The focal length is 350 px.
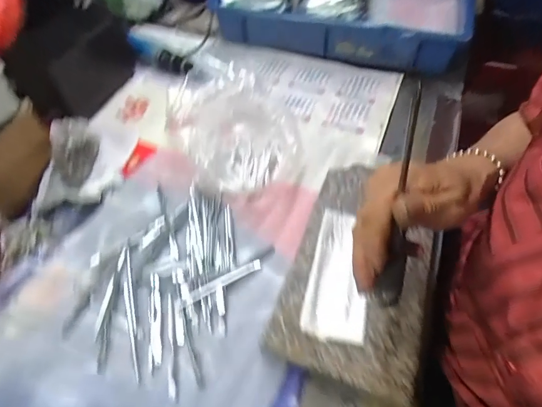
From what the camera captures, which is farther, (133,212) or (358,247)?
(133,212)

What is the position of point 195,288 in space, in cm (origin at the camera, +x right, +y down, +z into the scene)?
(-8.1, 9.1, 38.0)

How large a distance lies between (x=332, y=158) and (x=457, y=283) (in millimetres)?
219

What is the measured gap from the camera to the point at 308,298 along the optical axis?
0.34 meters

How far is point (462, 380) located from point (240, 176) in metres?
0.34

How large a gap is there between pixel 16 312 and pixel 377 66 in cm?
61.2

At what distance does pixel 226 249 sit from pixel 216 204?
62 millimetres

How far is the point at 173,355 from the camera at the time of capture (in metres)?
0.35

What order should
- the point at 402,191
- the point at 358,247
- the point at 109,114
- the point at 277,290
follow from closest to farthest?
the point at 402,191 → the point at 358,247 → the point at 277,290 → the point at 109,114

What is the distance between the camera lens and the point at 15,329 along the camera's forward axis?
14.74 inches

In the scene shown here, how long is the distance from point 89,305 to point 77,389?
0.268 feet

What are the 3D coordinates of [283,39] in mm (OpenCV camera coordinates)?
(21, -285, 614)

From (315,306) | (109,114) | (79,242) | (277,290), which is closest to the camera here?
(315,306)

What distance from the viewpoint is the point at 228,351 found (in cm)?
34.7

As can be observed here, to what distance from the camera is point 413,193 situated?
0.23 m

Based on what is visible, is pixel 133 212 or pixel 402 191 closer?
pixel 402 191

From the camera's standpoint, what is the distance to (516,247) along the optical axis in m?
0.26

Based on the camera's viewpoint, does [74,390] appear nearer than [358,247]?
No

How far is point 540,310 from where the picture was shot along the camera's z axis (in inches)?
8.87

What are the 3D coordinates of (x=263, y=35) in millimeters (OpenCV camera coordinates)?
(-13, -286, 600)

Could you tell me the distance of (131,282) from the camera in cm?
39.4

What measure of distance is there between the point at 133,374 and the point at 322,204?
260 mm

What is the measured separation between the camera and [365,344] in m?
0.32
